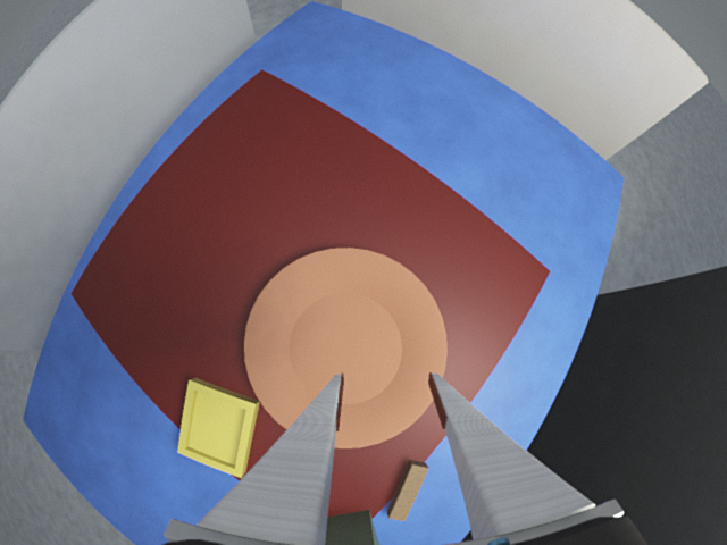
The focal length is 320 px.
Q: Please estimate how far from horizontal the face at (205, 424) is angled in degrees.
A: 0 degrees
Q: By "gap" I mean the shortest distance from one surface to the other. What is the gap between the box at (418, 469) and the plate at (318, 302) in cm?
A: 4 cm
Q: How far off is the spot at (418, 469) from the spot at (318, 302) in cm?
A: 19 cm
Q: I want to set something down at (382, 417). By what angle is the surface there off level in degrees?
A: 16 degrees
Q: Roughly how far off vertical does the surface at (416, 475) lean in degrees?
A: 89 degrees
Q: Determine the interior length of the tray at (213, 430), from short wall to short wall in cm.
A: 7 cm
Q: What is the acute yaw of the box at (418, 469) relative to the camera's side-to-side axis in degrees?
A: 71 degrees
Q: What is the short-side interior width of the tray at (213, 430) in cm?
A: 5 cm
